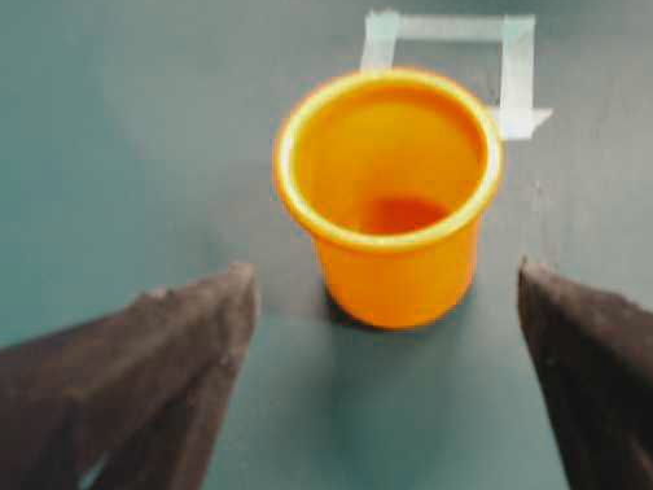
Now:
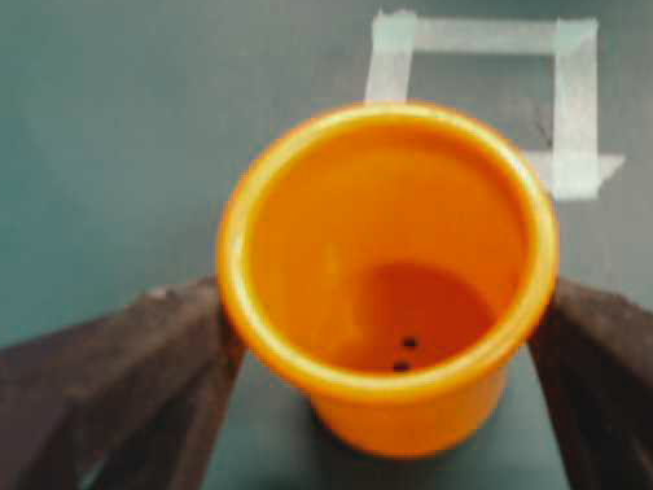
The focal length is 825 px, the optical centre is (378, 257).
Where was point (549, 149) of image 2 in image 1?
[497, 106]
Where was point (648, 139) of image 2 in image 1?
[570, 99]
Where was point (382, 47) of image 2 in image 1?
[373, 38]
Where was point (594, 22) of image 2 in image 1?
[532, 18]
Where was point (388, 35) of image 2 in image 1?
[377, 29]
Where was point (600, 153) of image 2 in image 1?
[534, 108]
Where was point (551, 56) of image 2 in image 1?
[500, 43]
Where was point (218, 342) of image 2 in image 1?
on the gripper
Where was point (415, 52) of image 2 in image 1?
[398, 41]
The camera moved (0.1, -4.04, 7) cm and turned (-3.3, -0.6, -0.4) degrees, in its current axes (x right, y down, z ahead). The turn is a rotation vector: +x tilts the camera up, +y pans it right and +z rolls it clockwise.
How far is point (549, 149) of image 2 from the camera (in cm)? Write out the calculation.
In image 1: (497, 106)
Lens distortion: small
Without the rotation = (497, 106) rotated by (3.3, 0.6, 0.4) degrees = (509, 57)
Disparity in y = 57 − 149 = -92 px
Pixels from centre = 57 − 257 = -200 px
Depth = (focal length × move down − pixels from centre × move ahead) / disparity = (825 × (-4.04) − (-200) × 7) / (-92) = (-3333 − (-1400)) / (-92) = -1933 / (-92) = 21.0 cm
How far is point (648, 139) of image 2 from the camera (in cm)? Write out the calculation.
In image 1: (570, 99)
Lens distortion: small
Without the rotation = (570, 99) rotated by (3.3, 0.6, 0.4) degrees = (583, 50)
Disparity in y = 50 − 139 = -89 px
Pixels from centre = 50 − 257 = -207 px
Depth = (focal length × move down − pixels from centre × move ahead) / disparity = (825 × (-4.04) − (-207) × 7) / (-89) = (-3333 − (-1449)) / (-89) = -1884 / (-89) = 21.2 cm
